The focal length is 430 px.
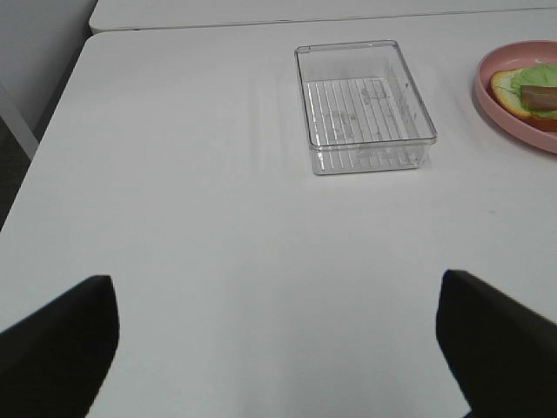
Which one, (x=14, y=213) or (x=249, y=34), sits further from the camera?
(x=249, y=34)

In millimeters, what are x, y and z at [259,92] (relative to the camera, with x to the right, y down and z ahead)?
(-23, -132, 583)

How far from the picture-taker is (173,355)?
0.356 metres

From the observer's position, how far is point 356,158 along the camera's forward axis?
1.524 ft

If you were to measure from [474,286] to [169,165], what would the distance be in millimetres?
432

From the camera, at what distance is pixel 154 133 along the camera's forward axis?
0.535m

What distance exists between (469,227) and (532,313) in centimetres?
36.2

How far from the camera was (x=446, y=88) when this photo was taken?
1.884ft

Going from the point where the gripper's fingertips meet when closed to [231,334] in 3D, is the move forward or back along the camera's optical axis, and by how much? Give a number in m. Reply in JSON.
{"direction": "forward", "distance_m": 0.244}

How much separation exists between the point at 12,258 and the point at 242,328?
24.1 cm

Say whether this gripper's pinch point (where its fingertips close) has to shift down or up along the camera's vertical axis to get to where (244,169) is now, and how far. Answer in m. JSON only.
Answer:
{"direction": "up", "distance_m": 0.055}

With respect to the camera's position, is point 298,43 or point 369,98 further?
point 298,43

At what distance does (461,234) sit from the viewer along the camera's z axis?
16.68 inches

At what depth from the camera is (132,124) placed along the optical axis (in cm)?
54.7

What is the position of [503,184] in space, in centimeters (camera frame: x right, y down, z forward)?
(24.3, -0.6, 46.4)

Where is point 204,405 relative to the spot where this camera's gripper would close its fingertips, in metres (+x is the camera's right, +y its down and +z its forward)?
(-0.055, 0.132, 0.209)

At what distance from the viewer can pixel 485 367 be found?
9.9cm

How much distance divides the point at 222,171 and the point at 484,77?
1.184 ft

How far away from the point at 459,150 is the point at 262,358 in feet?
1.063

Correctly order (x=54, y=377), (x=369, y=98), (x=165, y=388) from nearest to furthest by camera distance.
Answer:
(x=54, y=377) < (x=165, y=388) < (x=369, y=98)

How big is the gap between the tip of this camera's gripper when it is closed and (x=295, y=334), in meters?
0.258

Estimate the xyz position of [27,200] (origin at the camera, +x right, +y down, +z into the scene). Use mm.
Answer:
(-271, 12, 471)

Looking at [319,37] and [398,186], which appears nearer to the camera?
[398,186]

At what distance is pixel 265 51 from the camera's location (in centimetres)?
64.7

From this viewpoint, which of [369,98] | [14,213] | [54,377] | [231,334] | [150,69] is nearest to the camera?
[54,377]

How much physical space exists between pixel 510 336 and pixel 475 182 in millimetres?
415

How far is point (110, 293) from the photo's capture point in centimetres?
11.6
